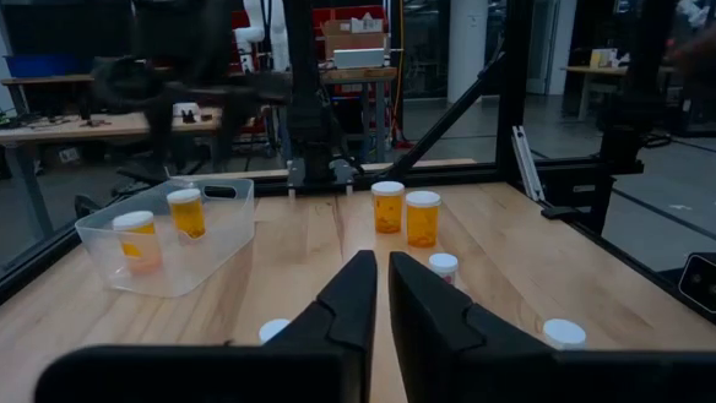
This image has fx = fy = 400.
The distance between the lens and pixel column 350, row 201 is 711 mm.
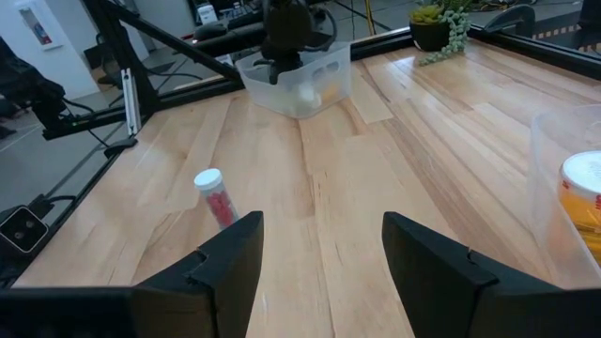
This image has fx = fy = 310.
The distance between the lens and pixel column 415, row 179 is 310 mm.
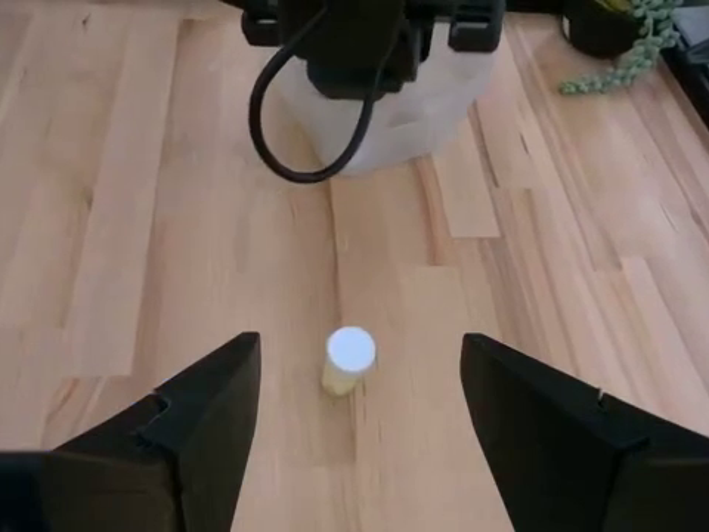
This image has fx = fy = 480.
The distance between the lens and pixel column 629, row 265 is 397 mm.
